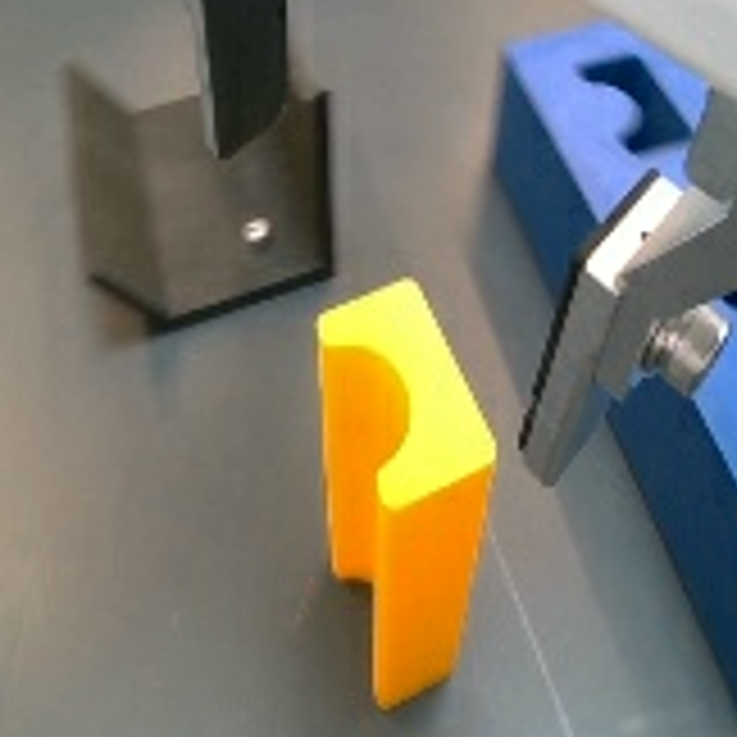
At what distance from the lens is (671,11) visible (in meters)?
0.069

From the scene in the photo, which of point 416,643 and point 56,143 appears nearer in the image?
point 416,643

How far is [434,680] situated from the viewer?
23.8 cm

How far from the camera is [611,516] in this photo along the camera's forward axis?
10.81 inches

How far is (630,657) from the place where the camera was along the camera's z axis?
0.248m

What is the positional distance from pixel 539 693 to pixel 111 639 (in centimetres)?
15.0

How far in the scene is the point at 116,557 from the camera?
0.263 meters

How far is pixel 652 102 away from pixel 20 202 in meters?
0.309

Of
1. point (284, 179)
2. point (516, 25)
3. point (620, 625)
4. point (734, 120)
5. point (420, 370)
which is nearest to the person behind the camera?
point (734, 120)

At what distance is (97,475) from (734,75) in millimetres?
261

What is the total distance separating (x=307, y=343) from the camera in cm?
31.4

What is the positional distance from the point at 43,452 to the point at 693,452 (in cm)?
24.6

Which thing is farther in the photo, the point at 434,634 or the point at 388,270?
the point at 388,270

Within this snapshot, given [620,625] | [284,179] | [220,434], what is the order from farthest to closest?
[284,179], [220,434], [620,625]

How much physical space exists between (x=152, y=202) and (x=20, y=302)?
0.071 metres

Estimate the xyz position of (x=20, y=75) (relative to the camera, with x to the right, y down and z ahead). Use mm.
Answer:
(-204, -129, 411)

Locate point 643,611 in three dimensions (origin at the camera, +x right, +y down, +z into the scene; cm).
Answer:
(9.8, 6.5, 25.6)

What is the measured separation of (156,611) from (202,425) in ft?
0.208

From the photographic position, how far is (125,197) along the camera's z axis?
33.1 centimetres

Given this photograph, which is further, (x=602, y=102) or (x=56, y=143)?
(x=56, y=143)

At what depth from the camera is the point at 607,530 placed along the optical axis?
0.891 feet

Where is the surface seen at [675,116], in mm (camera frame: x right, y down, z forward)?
(132, -81, 314)

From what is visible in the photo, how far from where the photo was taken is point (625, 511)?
27.5cm
